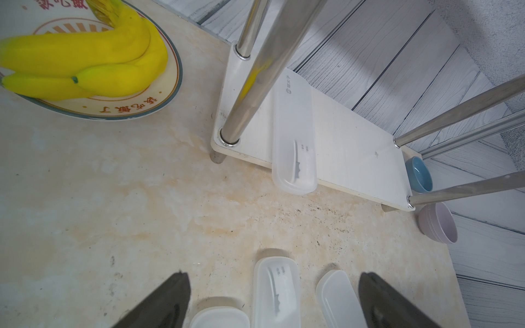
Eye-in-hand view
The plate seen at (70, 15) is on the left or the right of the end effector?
Left

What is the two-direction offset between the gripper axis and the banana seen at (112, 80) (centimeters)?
Left 17.4 cm, up 8.3 cm

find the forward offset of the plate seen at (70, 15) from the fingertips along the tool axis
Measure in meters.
0.246 m

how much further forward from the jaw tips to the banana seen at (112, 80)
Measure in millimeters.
164 mm

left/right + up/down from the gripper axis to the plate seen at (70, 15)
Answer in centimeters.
Left 26.4 cm, up 15.4 cm

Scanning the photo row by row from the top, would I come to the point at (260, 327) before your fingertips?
No

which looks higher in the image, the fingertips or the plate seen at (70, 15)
The plate seen at (70, 15)

